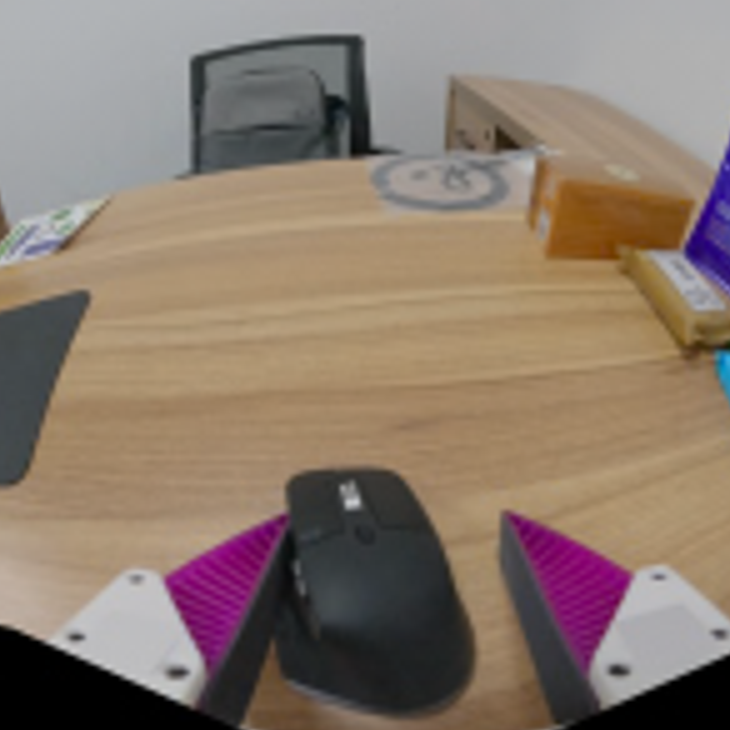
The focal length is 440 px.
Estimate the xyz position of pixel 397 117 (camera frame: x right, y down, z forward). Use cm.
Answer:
(10.7, -93.7, 146.9)

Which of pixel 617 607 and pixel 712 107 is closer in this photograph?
pixel 617 607

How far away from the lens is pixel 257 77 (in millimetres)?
757

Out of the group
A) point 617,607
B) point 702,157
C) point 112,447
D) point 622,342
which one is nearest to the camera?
point 617,607

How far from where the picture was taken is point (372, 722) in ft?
0.44

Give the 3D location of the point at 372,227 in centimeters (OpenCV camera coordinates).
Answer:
(0.6, -12.8, 39.6)

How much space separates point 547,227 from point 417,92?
4.520 ft

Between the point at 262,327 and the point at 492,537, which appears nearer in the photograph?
the point at 492,537

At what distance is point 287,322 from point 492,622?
0.23m

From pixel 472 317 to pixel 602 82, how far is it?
1.27 metres

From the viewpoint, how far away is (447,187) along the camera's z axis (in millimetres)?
454

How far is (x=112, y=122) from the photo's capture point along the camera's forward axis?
52.44 inches

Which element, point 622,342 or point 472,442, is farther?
point 622,342

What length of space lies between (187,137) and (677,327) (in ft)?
5.69

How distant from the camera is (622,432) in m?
0.23

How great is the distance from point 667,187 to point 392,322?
301mm

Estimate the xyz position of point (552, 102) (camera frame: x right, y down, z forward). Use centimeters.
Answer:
(45.3, -65.6, 87.1)

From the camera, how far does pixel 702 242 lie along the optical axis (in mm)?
346

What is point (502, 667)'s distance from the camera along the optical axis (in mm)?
149

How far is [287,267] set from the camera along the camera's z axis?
1.160 ft

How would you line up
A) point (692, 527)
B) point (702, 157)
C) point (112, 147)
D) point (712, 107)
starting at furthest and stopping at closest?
point (112, 147)
point (702, 157)
point (712, 107)
point (692, 527)

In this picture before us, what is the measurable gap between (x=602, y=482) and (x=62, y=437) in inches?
13.21

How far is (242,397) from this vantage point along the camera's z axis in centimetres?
26.1
